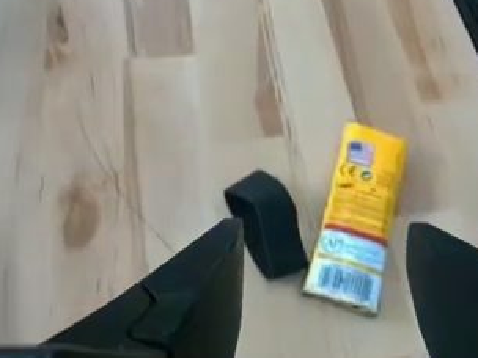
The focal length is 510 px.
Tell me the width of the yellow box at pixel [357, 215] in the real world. Somewhere near 1.3 inches.
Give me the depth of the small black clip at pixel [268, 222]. Maybe 9.5 inches.
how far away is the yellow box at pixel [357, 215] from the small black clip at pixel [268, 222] approx 1.8 inches
